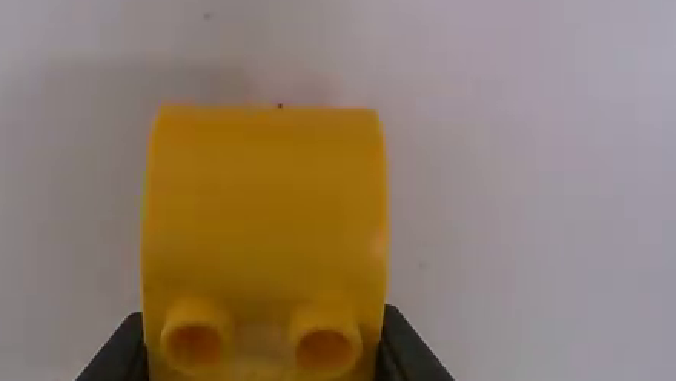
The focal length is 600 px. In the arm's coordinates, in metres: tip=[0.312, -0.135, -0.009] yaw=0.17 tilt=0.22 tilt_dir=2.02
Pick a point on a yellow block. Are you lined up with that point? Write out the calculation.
Yellow block: at (265, 198)
Where the gripper would land: (260, 344)
Gap right in the image ≈ 0.001 m
Gap up in the image ≈ 0.028 m
Image right, in the arm's axes = (cos(yaw), sin(yaw)) = (cos(0.17), sin(0.17)) = (0.986, 0.169)
Image up, in the arm's axes = (-sin(yaw), cos(yaw)) = (-0.169, 0.986)
Move = gap right × image right + gap up × image up = 0.001 × (0.986, 0.169) + 0.028 × (-0.169, 0.986) = (-0.004, 0.028) m
New position = tip + move = (0.312, -0.135) + (-0.004, 0.028) = (0.308, -0.107) m
Length of the move = √((-0.004)² + 0.028²) = 0.028 m
Lined up (within 0.02 m)? 0.028 ≥ 0.02, so no
